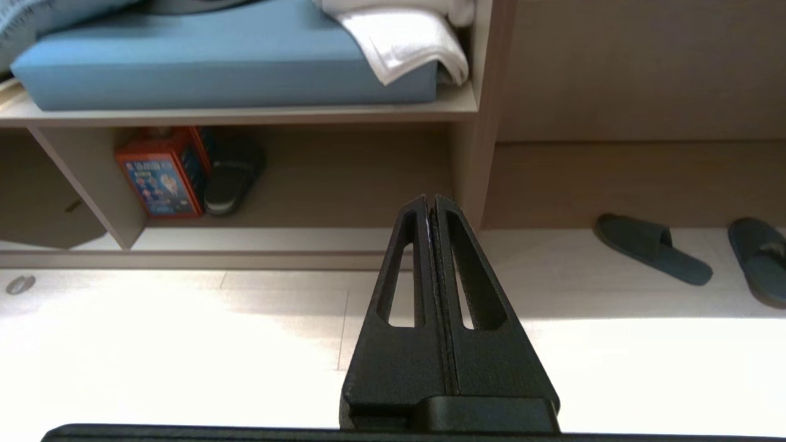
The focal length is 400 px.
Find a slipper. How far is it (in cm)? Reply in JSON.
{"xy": [640, 238], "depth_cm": 96.3}
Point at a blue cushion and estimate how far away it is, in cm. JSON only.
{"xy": [263, 53], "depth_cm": 64.8}
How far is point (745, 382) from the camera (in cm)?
76.7
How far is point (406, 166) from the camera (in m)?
1.140
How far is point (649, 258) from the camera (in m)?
0.953
